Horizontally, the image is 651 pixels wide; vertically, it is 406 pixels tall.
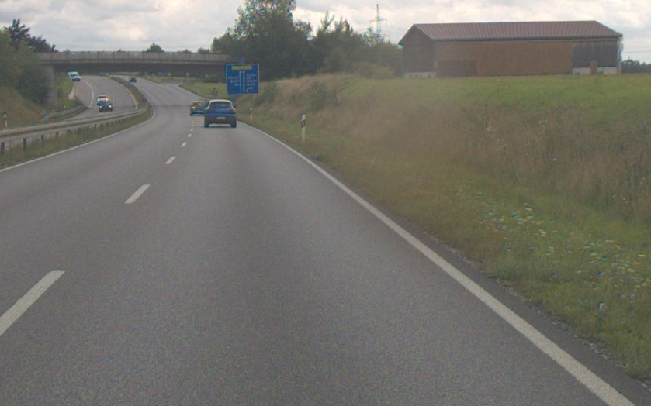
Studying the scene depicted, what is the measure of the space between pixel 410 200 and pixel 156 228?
16.9 ft

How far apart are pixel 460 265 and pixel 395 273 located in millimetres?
897

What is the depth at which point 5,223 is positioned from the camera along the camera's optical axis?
15838mm

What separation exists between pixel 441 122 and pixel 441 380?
1252 inches

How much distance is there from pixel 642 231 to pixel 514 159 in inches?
394

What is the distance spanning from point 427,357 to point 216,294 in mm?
2719

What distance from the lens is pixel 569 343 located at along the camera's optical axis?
8205 millimetres

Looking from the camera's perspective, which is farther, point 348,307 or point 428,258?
point 428,258

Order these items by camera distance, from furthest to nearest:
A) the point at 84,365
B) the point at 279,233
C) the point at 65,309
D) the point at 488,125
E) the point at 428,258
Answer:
the point at 488,125 > the point at 279,233 > the point at 428,258 > the point at 65,309 > the point at 84,365

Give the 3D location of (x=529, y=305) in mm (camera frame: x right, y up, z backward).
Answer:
(1538, -735, -9652)

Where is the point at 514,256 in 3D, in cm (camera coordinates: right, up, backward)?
(176, -47, -1191)

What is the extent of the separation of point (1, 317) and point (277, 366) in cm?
253

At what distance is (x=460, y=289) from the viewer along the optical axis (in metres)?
10.3

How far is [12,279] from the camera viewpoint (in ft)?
35.4

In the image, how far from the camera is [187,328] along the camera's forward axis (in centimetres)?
855

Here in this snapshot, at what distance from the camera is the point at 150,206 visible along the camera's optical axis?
18315mm

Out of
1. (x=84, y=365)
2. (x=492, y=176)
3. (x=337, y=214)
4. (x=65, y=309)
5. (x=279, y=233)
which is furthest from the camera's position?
(x=492, y=176)

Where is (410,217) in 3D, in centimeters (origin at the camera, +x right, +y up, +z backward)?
(114, -18, -1701)

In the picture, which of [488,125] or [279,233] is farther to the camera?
[488,125]

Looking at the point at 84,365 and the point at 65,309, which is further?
the point at 65,309

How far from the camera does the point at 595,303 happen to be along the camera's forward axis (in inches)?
375

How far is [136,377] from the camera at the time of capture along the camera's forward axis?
704 centimetres

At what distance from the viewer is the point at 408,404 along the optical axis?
6521 mm
